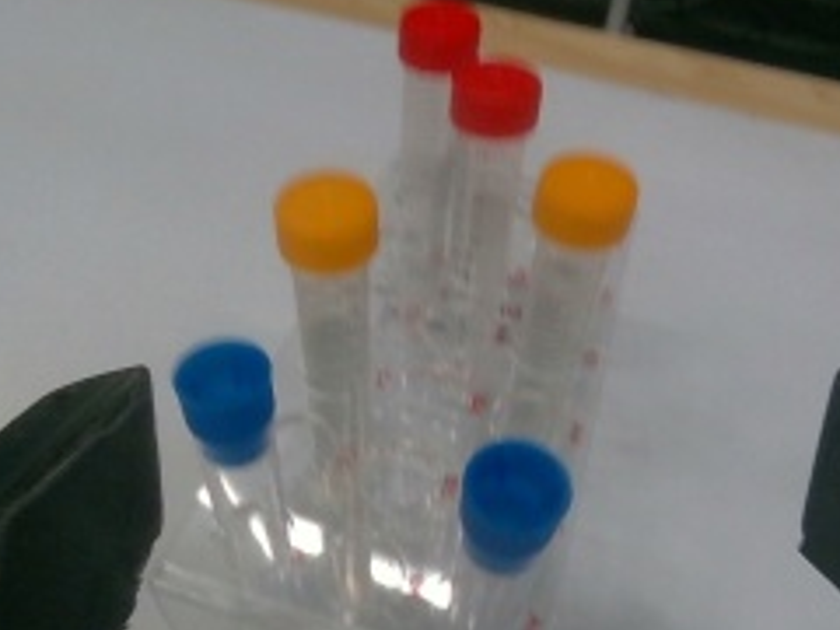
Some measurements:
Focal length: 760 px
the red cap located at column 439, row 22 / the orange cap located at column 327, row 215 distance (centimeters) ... 7
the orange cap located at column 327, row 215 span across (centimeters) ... 2
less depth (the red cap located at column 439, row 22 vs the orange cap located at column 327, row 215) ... orange cap
